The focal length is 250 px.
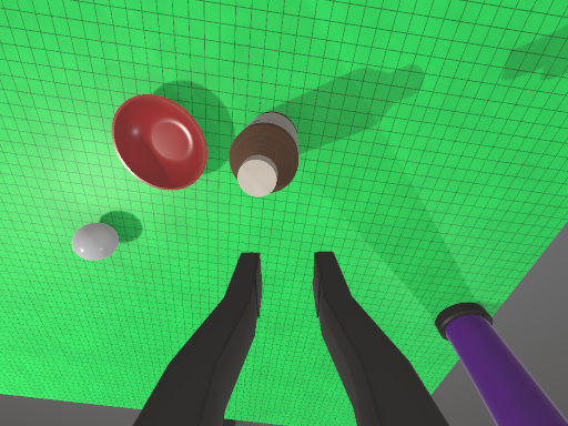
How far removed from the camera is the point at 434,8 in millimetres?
254

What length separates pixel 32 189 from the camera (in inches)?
14.60

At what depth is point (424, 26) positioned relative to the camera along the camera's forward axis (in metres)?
0.26

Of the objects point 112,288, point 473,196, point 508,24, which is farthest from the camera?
point 112,288

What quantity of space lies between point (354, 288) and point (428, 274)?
0.12 metres

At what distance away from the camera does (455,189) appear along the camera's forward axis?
345 mm

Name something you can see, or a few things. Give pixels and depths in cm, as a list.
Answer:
- bowl [159, 142]: 32.6 cm
- ball [94, 241]: 35.3 cm
- bottle [269, 146]: 20.3 cm

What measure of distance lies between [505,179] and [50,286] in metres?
0.77

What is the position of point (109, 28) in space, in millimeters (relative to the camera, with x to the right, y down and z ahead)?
(-192, -203, 273)

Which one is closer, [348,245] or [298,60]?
[298,60]

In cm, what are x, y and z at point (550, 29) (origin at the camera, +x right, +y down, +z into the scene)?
(27.8, -19.2, 25.9)

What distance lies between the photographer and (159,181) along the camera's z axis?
33.2cm

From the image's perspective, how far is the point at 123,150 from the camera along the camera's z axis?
0.31 m

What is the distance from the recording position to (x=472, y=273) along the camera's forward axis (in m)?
0.41

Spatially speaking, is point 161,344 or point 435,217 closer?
point 435,217

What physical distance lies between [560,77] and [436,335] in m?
0.45

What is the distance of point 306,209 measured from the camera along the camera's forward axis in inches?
14.52

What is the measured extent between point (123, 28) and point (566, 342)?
300.9 cm
